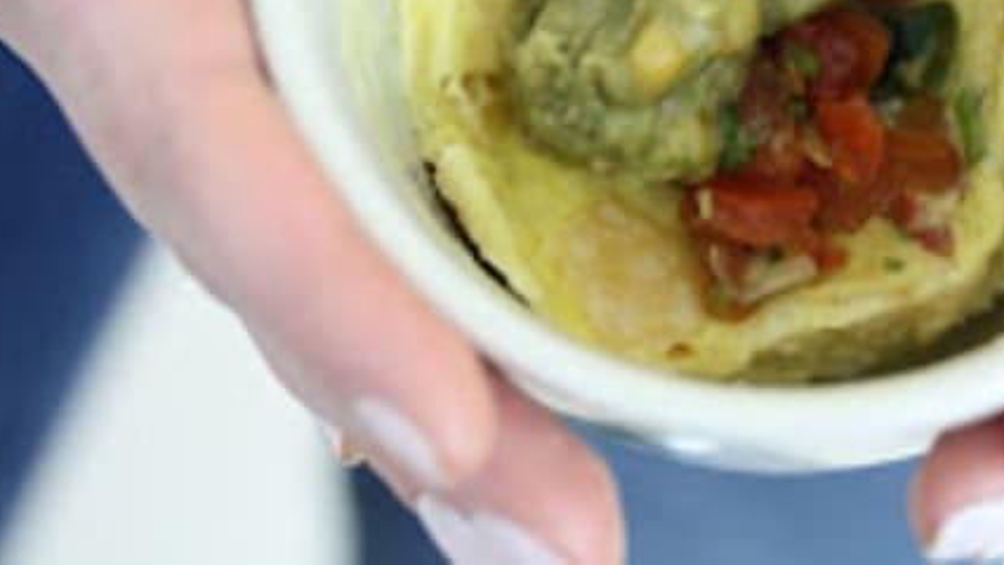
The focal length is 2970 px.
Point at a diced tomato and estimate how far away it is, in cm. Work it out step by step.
Location: (750, 210)
Edge pixels: (687, 208), (816, 213)
Span in the image = √((816 − 687)² + (213 − 208)²) = 129 px
Real span ≈ 1.1 cm
Depth = focal length × real span ÷ span in the image = 2970 × 1.1 ÷ 129 = 25.3 cm
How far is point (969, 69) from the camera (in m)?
0.249
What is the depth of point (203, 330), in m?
0.292
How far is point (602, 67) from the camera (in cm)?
23.8
